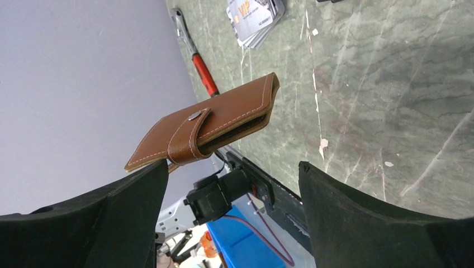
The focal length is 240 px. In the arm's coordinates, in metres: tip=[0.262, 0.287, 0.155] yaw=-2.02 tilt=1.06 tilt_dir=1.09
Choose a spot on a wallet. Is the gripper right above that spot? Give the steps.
Wallet: pixel (206, 125)
Going straight down, the gripper lands at: (387, 91)
Gap right in the image ≈ -0.022 m
Gap up in the image ≈ 0.015 m, after correcting for the viewing angle (in raw pixels, the point is below the landing spot)
Image right, in the arm's axes = (cos(yaw), sin(yaw)) = (cos(-2.02), sin(-2.02)) = (-0.434, -0.901)
Image up, in the arm's axes = (-sin(yaw), cos(yaw)) = (0.901, -0.434)
Move = gap right × image right + gap up × image up = -0.022 × (-0.434, -0.901) + 0.015 × (0.901, -0.434) = (0.023, 0.013) m
Target = tip + move = (0.262, 0.287) + (0.023, 0.013) = (0.285, 0.300) m
Length of the move = √(0.023² + 0.013²) = 0.026 m
Lined up (within 0.02 m)? 0.026 ≥ 0.02, so no
